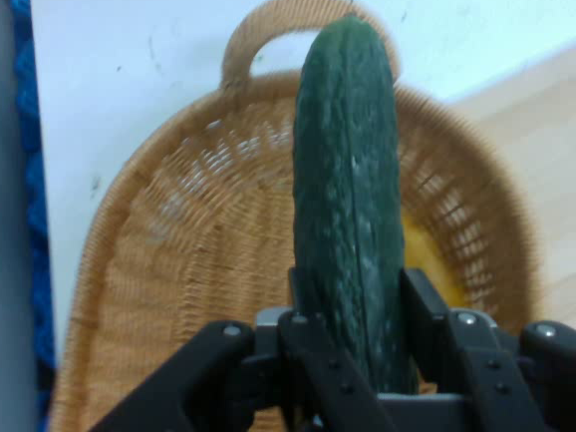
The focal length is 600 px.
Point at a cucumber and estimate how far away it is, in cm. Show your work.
Pixel: (349, 184)
Edges: (295, 211), (400, 203)
Span in pixels = √((400 - 295)² + (211 - 203)²) = 105 px
True span ≈ 3.0 cm
Depth = focal length · true span / span in pixels = 600 · 3.0 / 105 = 17.1 cm
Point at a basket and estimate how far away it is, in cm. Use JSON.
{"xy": [176, 282], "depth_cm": 41.5}
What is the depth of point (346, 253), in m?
0.161
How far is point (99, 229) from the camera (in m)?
0.368
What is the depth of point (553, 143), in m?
0.417
